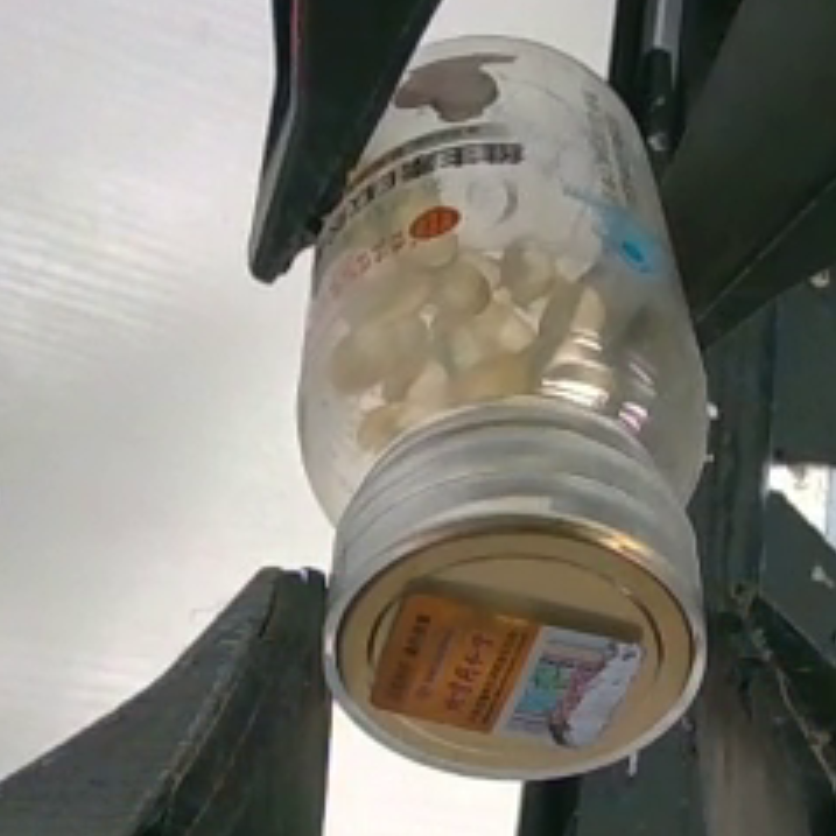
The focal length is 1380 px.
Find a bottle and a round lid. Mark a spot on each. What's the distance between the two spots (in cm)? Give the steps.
Bottle: pixel (498, 351), depth ≈ 15.4 cm
Round lid: pixel (515, 648), depth ≈ 14.1 cm
Gap across the image ≈ 3.1 cm
Depth gap = 15.4 − 14.1 = 1.3 cm
Total distance = √(gap across the image² + depth gap²) = √(3.1² + 1.3²) = 3.4 cm
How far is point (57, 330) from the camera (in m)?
0.39
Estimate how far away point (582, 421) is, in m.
0.15
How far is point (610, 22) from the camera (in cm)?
50.5
